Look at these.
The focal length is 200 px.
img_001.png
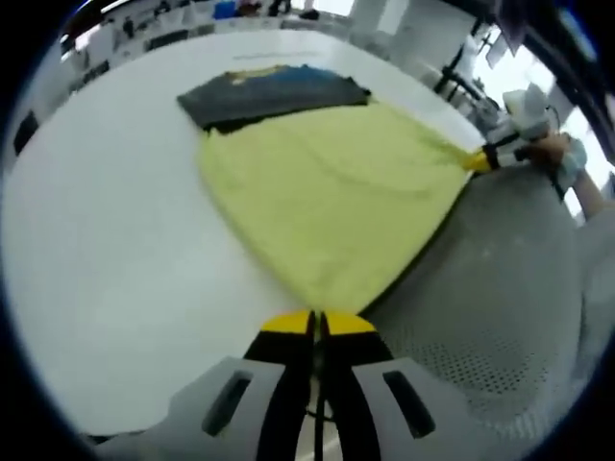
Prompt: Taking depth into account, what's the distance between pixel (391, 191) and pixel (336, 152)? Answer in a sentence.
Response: Going straight from pixel (391, 191) to pixel (336, 152) covers 7.8 cm.

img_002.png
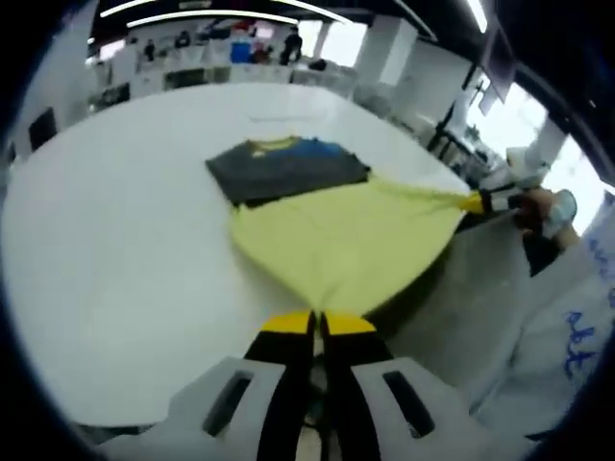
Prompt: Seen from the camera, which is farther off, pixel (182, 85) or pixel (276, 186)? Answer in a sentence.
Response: Of pixel (182, 85) and pixel (276, 186), the one sitting further away is pixel (182, 85).

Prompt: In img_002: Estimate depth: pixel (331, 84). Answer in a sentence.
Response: The picture puts pixel (331, 84) at a depth of 214.7 cm.

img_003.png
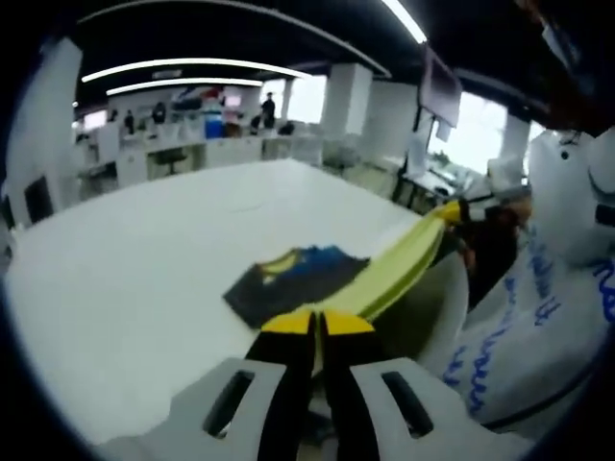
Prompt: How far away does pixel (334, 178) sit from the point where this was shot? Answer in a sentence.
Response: In camera coordinates, pixel (334, 178) has a depth of 123.2 cm.

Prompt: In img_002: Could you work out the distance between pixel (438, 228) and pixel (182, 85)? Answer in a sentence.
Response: Taking depth into account, pixel (438, 228) and pixel (182, 85) are 344.0 cm apart.

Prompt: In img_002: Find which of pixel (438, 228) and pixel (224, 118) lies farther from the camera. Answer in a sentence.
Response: Comparing pixel (224, 118) and pixel (438, 228), the more distant object is pixel (224, 118).

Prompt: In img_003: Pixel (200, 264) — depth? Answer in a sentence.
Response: The camera's distance to pixel (200, 264) comes out to 44.8 cm.

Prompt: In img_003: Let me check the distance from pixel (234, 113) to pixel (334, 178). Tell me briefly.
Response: Straight-line distance, pixel (234, 113) to pixel (334, 178): 478.0 cm.

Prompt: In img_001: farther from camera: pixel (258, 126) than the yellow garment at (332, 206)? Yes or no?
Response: yes

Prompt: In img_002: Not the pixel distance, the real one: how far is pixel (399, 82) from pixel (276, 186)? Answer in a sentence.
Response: The distance from pixel (399, 82) to pixel (276, 186) is 515.2 cm.

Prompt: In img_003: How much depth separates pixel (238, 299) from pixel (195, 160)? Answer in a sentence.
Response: Compared with pixel (238, 299), pixel (195, 160) is farther from the lens by 214.5 cm.

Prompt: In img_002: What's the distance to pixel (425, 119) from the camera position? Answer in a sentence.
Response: Seen from the camera, pixel (425, 119) lies at a depth of 191.4 cm.

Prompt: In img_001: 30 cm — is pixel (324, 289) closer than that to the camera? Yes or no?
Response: yes

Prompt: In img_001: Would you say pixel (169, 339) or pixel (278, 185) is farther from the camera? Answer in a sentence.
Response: Comparing pixel (278, 185) and pixel (169, 339), the more distant object is pixel (278, 185).

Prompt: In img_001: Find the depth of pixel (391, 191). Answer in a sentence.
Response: The depth of pixel (391, 191) is 21.4 cm.

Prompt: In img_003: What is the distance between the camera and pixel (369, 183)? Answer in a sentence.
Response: Pixel (369, 183) has a depth from the camera of 371.6 cm.

